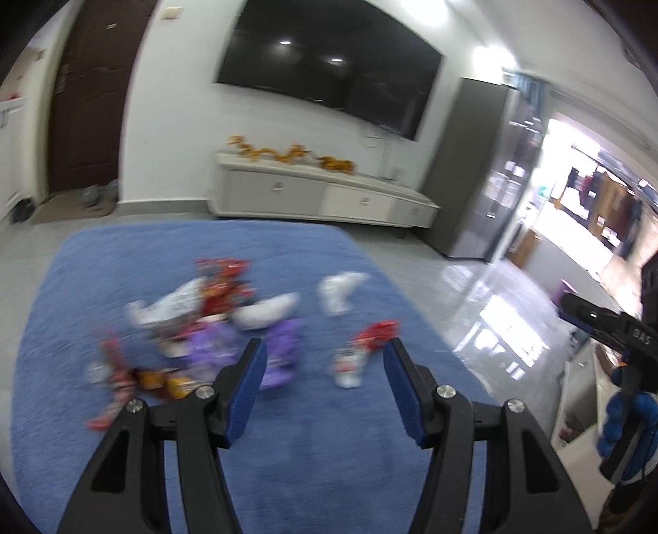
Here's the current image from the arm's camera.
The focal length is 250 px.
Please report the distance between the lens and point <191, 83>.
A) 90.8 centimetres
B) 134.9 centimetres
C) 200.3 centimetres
A

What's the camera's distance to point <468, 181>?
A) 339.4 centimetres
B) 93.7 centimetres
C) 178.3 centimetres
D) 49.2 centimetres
C

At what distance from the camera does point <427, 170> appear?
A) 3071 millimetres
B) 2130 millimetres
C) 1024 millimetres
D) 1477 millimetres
B

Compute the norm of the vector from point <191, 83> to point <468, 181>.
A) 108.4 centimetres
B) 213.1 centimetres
B

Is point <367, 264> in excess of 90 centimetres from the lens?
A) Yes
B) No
B

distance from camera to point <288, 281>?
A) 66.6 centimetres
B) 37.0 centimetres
B

